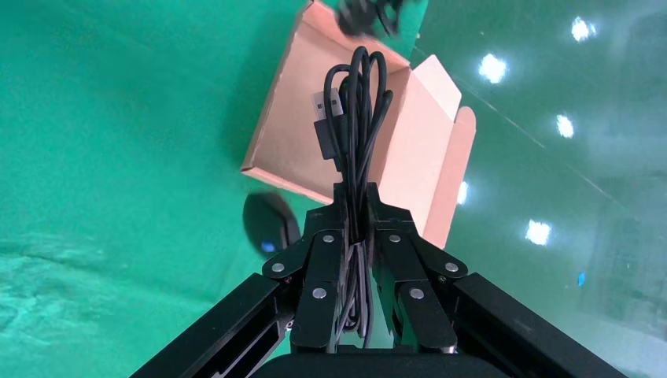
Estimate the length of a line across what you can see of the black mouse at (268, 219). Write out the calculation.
Real size ≈ 6.5 cm
Edge pixels: (246, 234), (288, 208)
Size in pixels = √((288 − 246)² + (234 − 208)²) = 49 px
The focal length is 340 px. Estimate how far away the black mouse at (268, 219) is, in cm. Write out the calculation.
Depth = focal length × real size ÷ size in pixels = 340 × 6.5 ÷ 49 = 45.1 cm
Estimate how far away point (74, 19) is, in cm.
34.6
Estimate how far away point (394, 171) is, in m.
0.533
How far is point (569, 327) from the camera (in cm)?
82.4
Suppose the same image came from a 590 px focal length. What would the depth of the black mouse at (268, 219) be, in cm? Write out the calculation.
Depth = focal length × real size ÷ size in pixels = 590 × 6.5 ÷ 49 = 78.3 cm
